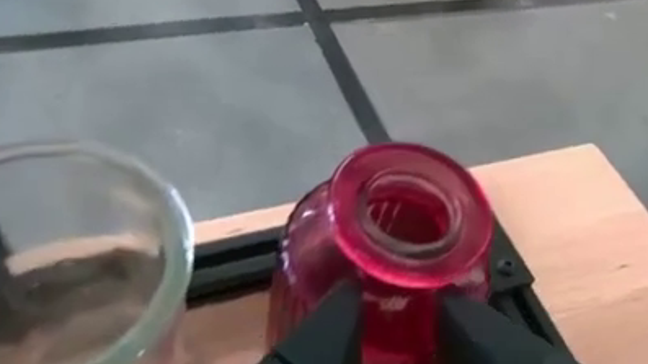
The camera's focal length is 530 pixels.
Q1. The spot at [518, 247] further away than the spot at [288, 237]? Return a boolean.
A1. true

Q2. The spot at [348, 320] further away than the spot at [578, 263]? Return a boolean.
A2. false

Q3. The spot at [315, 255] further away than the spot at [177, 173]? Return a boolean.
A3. false

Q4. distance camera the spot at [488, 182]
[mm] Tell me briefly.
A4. Depth: 287 mm.

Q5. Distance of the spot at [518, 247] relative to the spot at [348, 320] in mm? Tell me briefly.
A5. Roughly 202 mm in a straight line.

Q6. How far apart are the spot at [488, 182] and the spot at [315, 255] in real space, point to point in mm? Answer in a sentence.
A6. That's roughly 204 mm.

